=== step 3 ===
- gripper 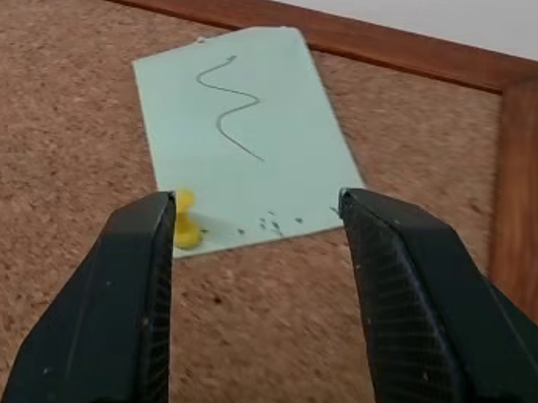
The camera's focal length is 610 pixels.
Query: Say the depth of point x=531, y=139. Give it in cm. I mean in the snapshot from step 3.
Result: 17
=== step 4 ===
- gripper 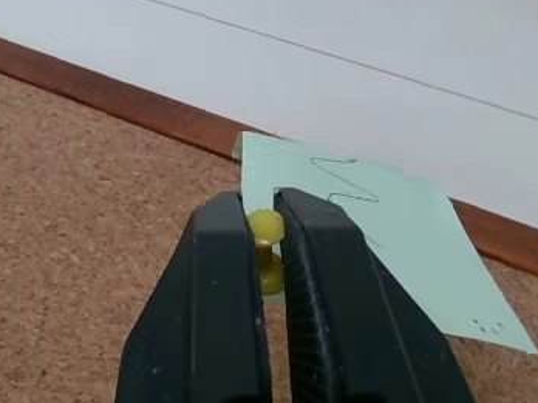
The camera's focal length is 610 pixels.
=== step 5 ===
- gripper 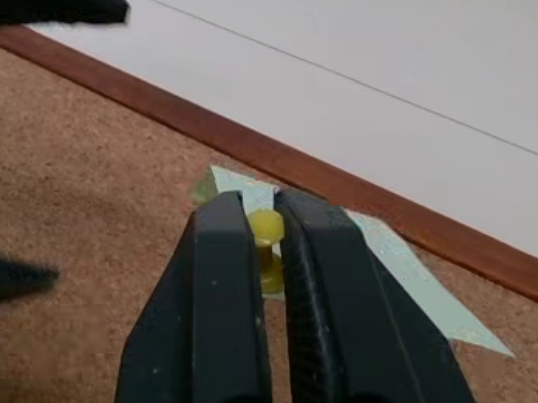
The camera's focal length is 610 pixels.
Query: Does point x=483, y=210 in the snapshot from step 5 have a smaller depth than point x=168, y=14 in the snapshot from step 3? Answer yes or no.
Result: No
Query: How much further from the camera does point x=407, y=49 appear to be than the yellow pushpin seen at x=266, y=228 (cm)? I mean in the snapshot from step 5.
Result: 24
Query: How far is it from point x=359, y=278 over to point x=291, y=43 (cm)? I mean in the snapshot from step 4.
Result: 22
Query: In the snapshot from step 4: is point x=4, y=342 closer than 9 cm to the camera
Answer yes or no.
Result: No
